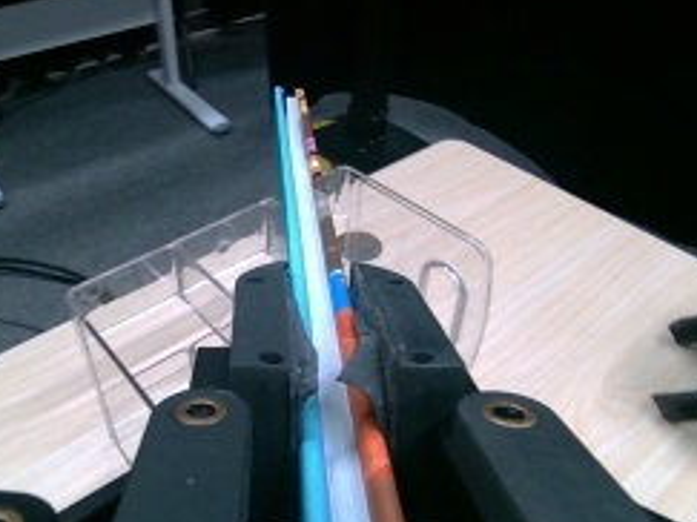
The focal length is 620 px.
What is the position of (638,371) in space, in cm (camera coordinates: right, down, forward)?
(23.6, 9.2, 54.4)

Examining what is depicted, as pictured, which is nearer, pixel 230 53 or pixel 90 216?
pixel 90 216

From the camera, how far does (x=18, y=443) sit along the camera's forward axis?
0.436 meters

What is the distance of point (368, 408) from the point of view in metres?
0.086

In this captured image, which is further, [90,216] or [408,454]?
[90,216]

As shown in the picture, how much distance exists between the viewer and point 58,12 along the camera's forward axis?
6.071ft

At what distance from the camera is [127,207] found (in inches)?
66.20

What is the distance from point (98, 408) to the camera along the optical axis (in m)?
0.466

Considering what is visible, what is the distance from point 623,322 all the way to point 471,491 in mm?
568

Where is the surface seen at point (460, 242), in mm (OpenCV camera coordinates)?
(74, -12, 438)

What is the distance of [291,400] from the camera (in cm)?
8.0

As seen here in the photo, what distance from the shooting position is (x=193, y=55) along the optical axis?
2.449 m

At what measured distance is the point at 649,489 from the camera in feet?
1.516

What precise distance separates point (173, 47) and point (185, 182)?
60.3 cm

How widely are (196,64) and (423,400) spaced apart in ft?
8.248

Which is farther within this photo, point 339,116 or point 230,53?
point 230,53

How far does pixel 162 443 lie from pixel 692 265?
68.9cm

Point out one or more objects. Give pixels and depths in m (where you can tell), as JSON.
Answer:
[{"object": "book", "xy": [319, 371]}, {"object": "rack", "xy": [207, 279], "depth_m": 0.430}]
